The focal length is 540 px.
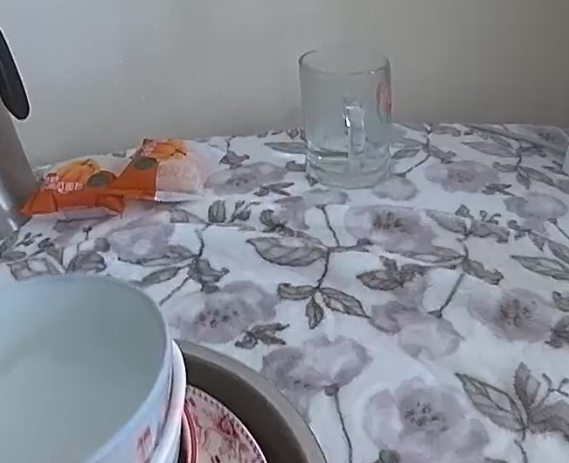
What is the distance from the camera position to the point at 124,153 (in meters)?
0.596

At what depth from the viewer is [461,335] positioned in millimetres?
337

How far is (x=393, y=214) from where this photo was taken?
443mm

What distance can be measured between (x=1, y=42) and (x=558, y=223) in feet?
1.648

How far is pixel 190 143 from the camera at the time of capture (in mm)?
516

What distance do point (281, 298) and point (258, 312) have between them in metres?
0.020

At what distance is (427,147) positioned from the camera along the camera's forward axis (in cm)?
55.7

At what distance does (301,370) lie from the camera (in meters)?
0.327

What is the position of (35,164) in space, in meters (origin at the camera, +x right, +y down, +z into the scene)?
(-0.305, -0.096, 0.625)

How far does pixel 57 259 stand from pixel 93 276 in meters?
0.258

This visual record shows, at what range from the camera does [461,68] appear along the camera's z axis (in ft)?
1.997

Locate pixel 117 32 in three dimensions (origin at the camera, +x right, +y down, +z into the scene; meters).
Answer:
(-0.173, -0.232, 0.557)

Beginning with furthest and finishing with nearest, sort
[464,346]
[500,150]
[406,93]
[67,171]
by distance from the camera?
[406,93] > [500,150] > [67,171] > [464,346]

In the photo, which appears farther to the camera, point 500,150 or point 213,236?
point 500,150

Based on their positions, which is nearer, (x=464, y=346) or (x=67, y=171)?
(x=464, y=346)

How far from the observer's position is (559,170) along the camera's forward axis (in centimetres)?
52.1

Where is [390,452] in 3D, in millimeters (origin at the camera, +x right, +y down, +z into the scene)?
(62, 118, 276)

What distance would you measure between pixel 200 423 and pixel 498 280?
25.1 centimetres

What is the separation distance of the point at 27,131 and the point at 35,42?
117 millimetres

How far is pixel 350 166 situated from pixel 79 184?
9.77 inches

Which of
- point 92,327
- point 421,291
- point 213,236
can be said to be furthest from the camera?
point 213,236

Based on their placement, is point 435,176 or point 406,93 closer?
point 435,176

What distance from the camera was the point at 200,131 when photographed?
632mm
